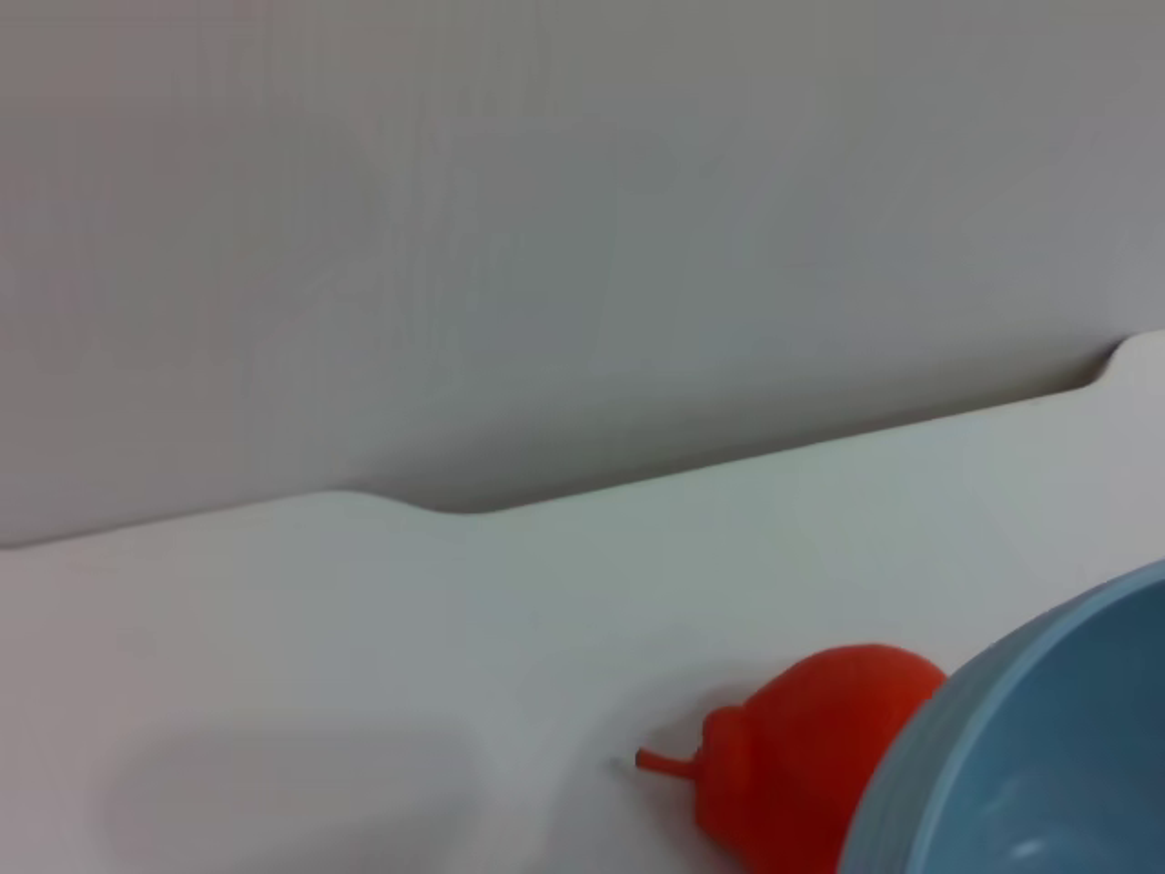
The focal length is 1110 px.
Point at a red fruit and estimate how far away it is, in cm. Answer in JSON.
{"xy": [783, 765], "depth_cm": 31.8}
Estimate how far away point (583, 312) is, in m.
0.371
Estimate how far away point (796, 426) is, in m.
0.483
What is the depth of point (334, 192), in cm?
29.4
